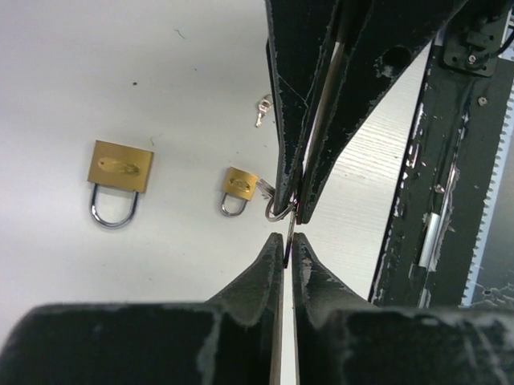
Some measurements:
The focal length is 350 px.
The width across the small brass padlock at (241, 180) works out to 3.7 cm.
The z-distance from the camera to the small key at (263, 111) is 42.9 cm.
Physically, the small brass padlock at (241, 180) is about 5.7 cm in length.
The estimated distance from the small key at (263, 111) to the small brass padlock at (241, 180) is 9.0 cm.
